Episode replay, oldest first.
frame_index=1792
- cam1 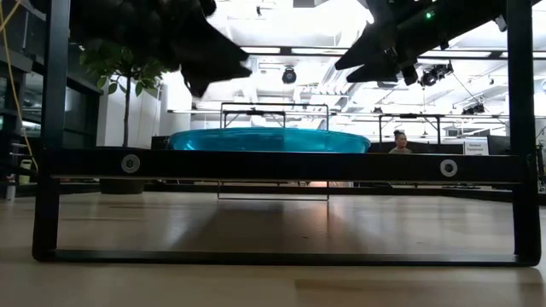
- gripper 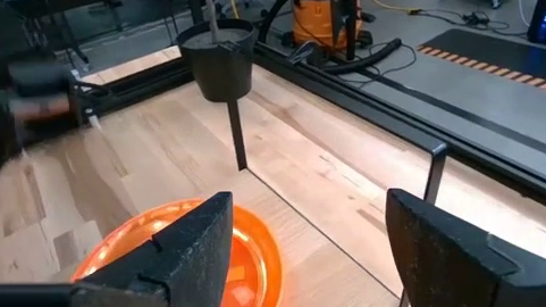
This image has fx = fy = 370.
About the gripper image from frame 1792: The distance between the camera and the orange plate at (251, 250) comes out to 28.9cm.
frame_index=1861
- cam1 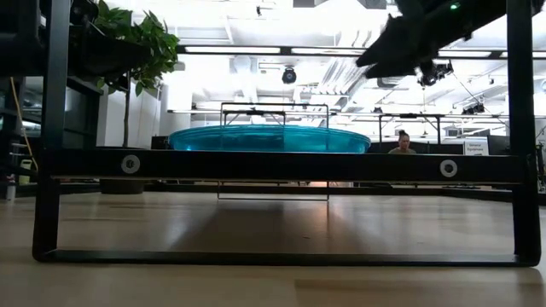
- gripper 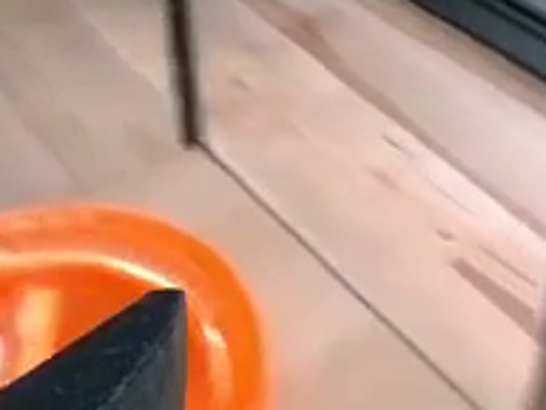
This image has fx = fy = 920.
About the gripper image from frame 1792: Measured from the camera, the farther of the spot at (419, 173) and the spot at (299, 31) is the spot at (299, 31).
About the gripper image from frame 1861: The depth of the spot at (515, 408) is 34.8cm.
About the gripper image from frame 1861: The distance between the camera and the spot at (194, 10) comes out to 58.6cm.
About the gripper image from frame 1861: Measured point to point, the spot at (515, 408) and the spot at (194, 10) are 34.1cm apart.
